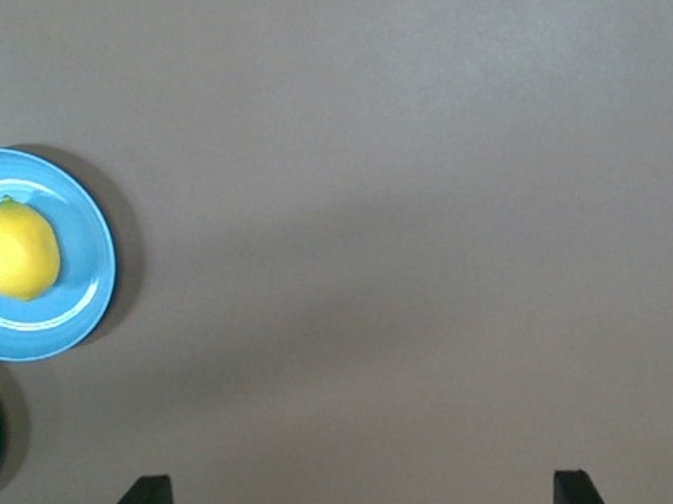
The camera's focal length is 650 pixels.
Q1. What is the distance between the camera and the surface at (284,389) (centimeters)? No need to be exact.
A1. 64

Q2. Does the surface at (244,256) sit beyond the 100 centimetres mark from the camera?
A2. no

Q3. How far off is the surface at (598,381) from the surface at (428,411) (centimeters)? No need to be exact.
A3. 17

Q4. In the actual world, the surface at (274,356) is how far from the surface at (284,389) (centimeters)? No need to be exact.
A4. 4

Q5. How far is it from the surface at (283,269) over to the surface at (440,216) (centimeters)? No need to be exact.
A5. 16

